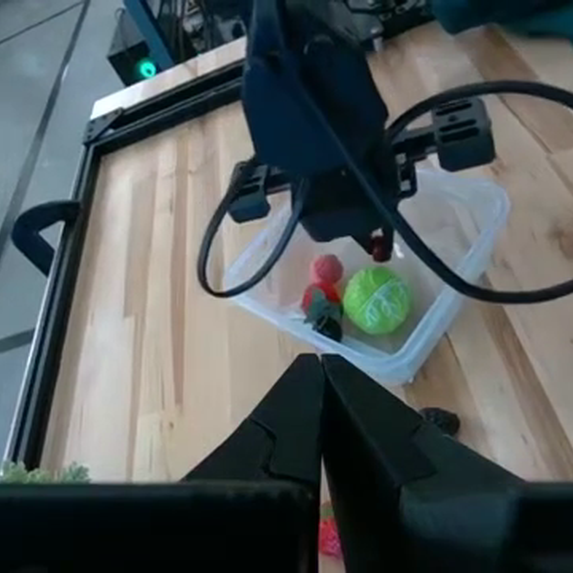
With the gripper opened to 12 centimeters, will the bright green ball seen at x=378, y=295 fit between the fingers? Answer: Yes
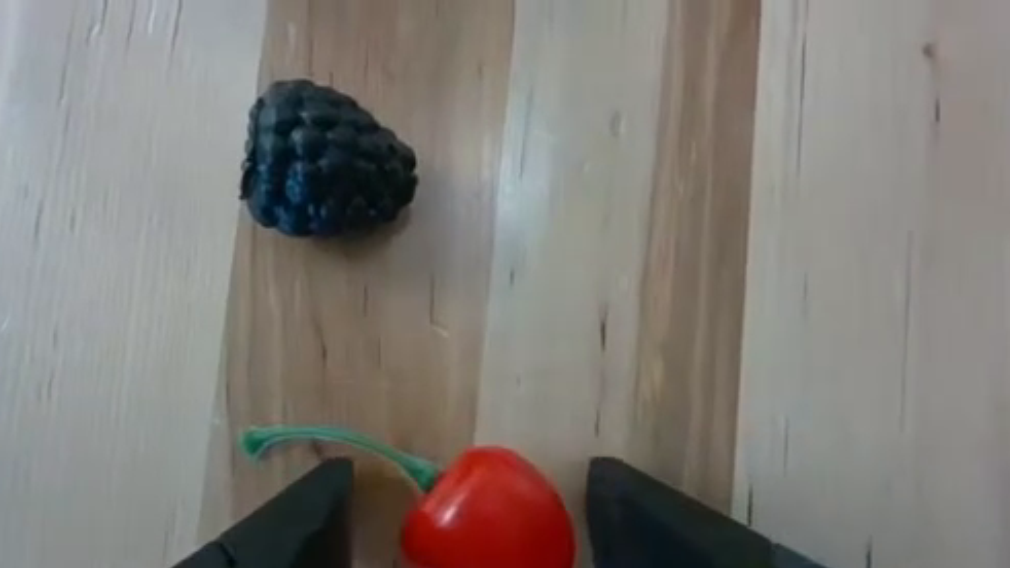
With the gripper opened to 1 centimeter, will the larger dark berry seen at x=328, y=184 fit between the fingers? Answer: No
